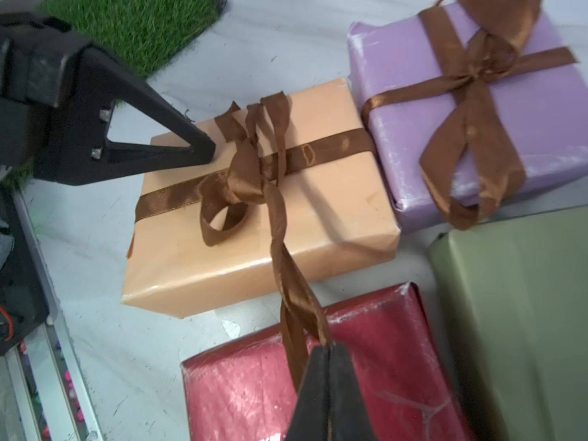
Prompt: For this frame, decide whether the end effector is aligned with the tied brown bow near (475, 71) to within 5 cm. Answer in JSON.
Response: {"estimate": false}

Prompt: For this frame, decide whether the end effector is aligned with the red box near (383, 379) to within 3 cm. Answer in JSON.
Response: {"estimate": false}

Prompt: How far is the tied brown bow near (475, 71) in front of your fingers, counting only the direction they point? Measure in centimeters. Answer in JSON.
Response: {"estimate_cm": 12.4}

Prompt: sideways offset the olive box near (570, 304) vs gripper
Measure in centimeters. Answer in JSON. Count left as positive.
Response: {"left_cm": -12.8}

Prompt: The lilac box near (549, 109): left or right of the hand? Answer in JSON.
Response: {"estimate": "right"}

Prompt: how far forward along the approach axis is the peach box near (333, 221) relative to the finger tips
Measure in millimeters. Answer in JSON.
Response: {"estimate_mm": 77}

